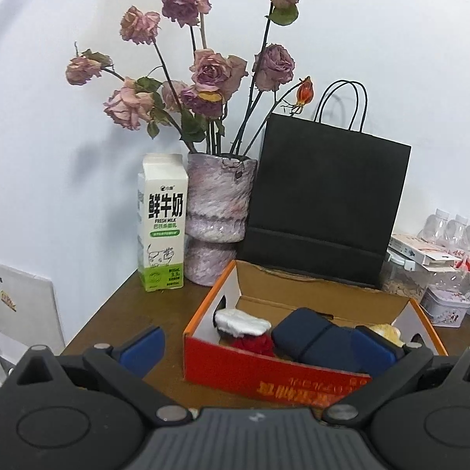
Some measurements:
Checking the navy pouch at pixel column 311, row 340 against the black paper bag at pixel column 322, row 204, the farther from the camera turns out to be the black paper bag.
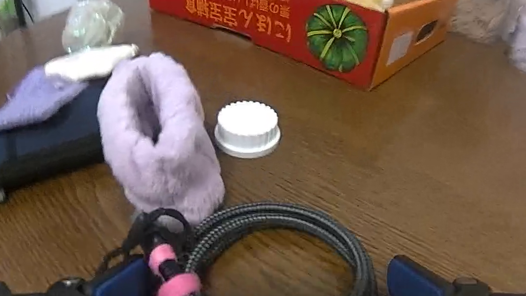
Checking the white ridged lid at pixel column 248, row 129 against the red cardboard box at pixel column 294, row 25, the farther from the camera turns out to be the red cardboard box.
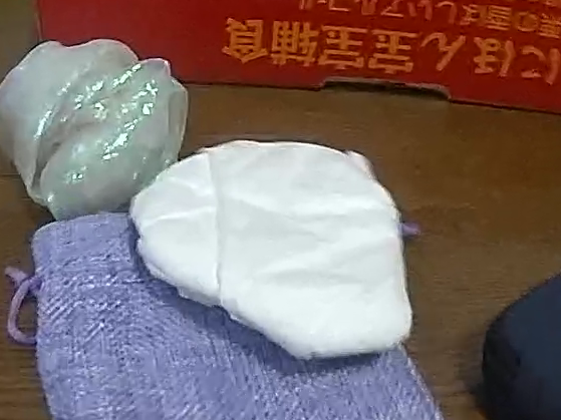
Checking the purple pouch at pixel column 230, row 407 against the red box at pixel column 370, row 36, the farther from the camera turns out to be the red box.
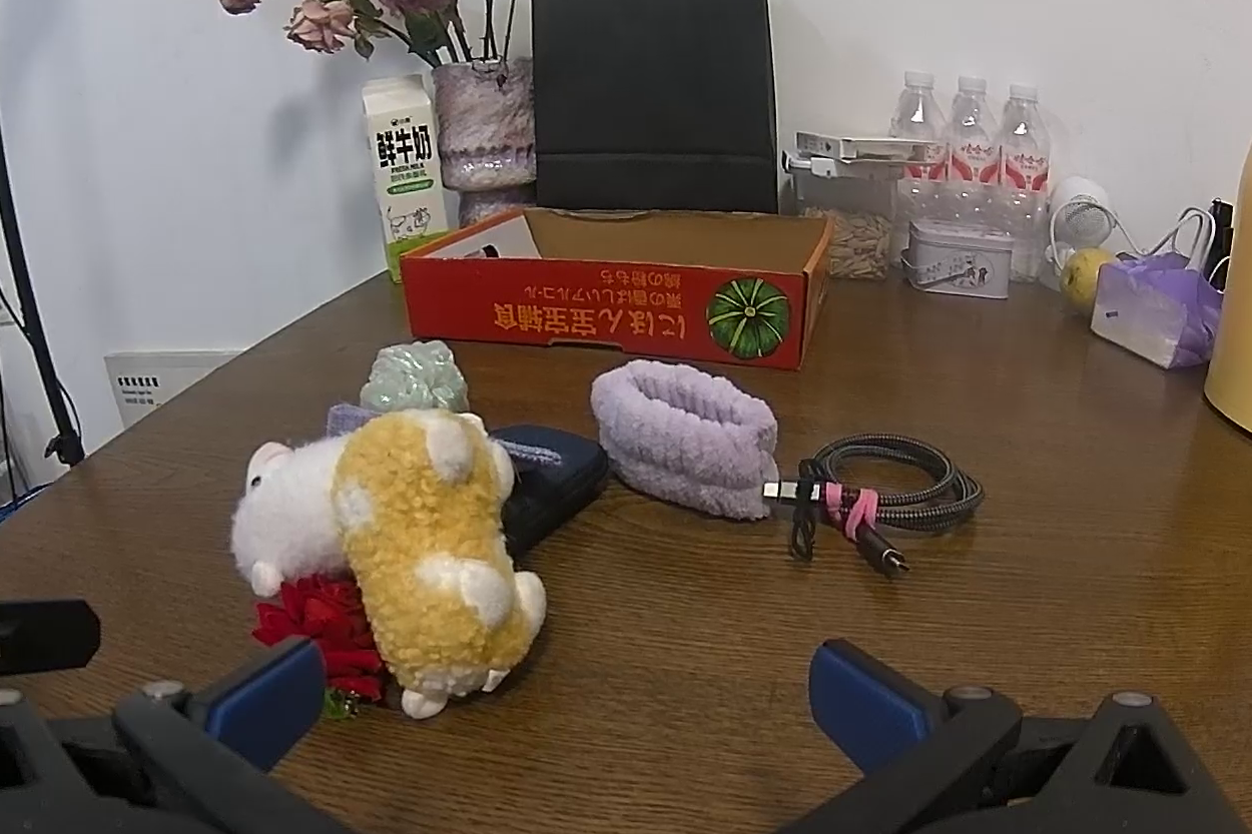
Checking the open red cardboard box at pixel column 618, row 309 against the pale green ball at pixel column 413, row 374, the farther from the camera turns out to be the open red cardboard box.
